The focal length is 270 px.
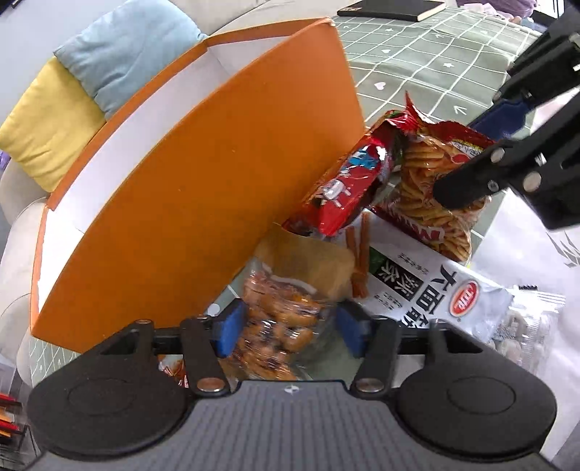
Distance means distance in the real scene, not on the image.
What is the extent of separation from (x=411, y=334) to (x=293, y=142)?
0.15 metres

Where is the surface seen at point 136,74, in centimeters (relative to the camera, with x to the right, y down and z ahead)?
(-50.3, -54.4, 64.3)

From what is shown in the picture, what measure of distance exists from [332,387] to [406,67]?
0.35 m

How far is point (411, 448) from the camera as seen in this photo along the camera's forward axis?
0.04m

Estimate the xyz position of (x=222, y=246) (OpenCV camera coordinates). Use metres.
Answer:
(-0.049, 0.003, 0.190)

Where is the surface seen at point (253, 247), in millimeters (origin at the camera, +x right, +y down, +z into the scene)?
(-30, 4, 212)

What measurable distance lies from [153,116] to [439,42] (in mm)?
412

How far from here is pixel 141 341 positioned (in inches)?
3.03

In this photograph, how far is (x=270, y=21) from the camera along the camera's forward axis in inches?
21.97

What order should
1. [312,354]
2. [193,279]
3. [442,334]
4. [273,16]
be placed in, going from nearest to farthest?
[442,334]
[312,354]
[193,279]
[273,16]

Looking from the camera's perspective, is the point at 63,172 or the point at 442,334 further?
the point at 63,172

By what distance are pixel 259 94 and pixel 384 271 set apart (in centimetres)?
13.0

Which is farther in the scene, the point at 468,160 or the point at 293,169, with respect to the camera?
the point at 293,169

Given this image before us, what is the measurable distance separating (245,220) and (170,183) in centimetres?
6.6

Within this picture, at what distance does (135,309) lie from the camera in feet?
0.53

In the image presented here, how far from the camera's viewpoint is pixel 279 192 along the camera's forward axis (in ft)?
0.66

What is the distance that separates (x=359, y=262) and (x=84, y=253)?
0.16 meters

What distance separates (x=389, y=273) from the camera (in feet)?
0.49

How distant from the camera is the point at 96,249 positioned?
4.84 inches

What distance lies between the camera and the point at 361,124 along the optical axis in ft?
0.74

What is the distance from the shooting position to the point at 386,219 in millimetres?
164

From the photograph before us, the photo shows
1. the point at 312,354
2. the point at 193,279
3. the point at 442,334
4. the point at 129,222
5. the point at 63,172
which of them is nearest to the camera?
the point at 442,334

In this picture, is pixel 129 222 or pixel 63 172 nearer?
pixel 129 222
